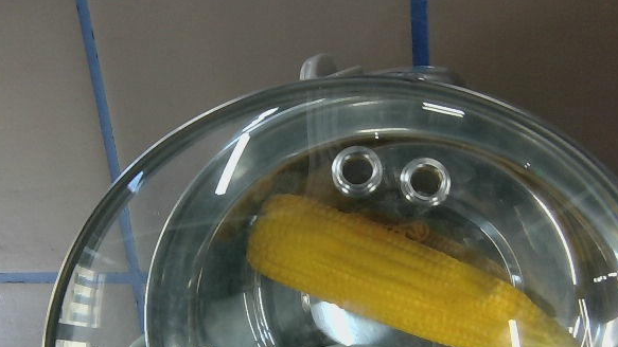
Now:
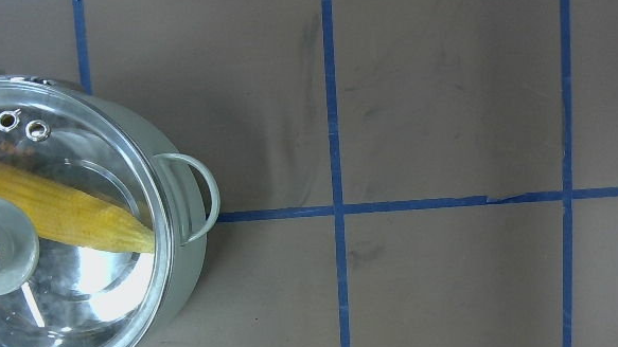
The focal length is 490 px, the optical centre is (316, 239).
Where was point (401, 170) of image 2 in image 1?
out of view
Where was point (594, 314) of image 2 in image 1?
out of view
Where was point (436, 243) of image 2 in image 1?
out of view
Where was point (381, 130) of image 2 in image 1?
out of view
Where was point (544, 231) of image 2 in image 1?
out of view
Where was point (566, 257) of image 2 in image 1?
out of view
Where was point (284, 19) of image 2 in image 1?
out of view
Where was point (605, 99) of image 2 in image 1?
out of view
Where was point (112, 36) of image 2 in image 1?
out of view
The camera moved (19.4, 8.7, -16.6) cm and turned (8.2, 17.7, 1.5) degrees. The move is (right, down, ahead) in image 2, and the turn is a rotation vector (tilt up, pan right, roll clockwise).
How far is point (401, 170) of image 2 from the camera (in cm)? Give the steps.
In image 1: out of view, so can't triangulate
Estimated depth ≈ 50.2 cm
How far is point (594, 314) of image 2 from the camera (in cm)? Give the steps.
In image 1: out of view, so can't triangulate
Estimated depth ≈ 52.4 cm
